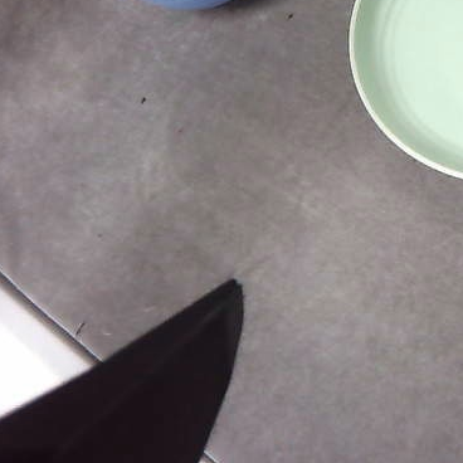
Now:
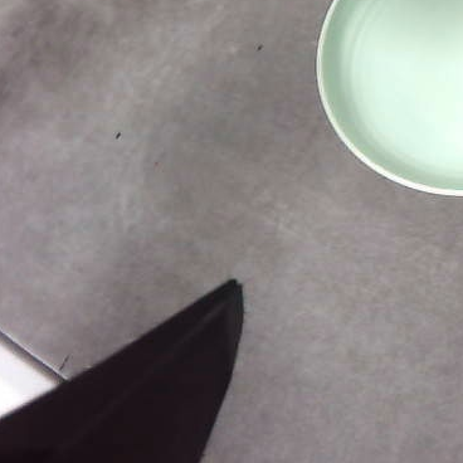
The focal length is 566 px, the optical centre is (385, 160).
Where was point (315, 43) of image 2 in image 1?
[348, 13]
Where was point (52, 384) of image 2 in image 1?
[67, 349]
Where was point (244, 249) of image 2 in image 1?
[266, 225]
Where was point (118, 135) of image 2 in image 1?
[144, 99]
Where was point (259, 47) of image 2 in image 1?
[290, 15]
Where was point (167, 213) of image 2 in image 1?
[190, 183]
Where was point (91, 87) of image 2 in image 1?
[118, 49]
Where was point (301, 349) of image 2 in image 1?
[319, 332]
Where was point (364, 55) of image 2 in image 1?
[400, 29]
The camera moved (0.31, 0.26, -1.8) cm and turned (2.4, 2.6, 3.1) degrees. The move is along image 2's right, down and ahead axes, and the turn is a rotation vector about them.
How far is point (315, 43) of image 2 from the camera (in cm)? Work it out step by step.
In image 1: (348, 13)
Lens distortion: small
Corrected for the turn = (348, 13) rotated by (-2.4, -2.6, -3.1) degrees = (315, 40)
Disparity in y = 40 − 43 = -3 px, too small to triangulate
Estimated depth ≈ 40.4 cm
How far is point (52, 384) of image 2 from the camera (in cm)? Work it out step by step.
In image 1: (67, 349)
Lens distortion: small
Corrected for the turn = (67, 349) rotated by (-2.4, -2.6, -3.1) degrees = (39, 400)
Disparity in y = 400 − 384 = 16 px
Pixels from centre = 400 − 160 = 240 px
Depth = (focal length × move down − pixels from centre × move ahead) / disparity = (566 × 0.26 − 240 × (-1.8)) / 16 = (147.16 − (-432)) / 16 = 579.16 / 16 = 36.2 cm
